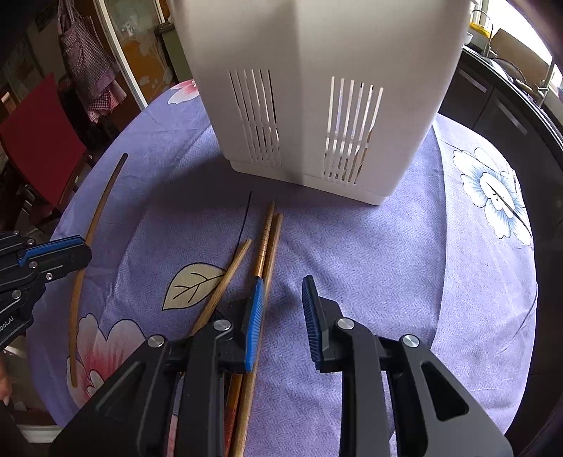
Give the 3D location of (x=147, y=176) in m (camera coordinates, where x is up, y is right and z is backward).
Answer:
(0.058, -0.140, -0.193)

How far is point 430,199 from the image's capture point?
0.156 metres

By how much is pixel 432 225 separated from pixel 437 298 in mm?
60

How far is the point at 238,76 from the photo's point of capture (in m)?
0.092

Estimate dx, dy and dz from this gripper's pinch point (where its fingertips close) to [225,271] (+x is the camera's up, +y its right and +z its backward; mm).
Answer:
(10, -38, -14)

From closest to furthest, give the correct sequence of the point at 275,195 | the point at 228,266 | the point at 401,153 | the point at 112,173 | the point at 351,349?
the point at 351,349, the point at 401,153, the point at 228,266, the point at 275,195, the point at 112,173

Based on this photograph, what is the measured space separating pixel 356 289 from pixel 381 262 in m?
0.027

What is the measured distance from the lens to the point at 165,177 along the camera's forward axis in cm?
18.9

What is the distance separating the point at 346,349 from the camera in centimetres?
6.9

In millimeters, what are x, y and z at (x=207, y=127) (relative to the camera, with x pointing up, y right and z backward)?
(120, -83, -217)

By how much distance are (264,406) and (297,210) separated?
0.457ft

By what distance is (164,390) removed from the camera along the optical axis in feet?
0.165

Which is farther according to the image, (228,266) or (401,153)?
(228,266)

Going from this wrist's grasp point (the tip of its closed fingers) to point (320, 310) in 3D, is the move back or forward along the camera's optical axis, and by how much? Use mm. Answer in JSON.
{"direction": "back", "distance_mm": 39}

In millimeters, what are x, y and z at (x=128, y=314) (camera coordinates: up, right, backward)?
(-65, -120, -132)

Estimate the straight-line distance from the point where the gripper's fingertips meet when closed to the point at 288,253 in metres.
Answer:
0.028

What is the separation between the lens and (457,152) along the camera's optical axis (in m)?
0.182

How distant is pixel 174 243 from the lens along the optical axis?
0.156 meters

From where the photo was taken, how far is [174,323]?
129 millimetres

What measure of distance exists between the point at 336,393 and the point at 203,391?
9.5cm

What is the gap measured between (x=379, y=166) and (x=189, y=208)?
0.481 ft

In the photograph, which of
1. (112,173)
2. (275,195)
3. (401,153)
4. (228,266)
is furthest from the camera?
(112,173)

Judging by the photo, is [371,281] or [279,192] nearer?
[371,281]

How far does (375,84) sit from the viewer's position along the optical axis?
2.84 inches

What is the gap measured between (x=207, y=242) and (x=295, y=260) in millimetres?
66

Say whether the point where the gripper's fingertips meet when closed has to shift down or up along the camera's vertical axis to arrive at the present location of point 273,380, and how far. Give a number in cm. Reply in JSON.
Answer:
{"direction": "down", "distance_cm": 5.4}

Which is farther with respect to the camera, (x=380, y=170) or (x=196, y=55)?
(x=380, y=170)
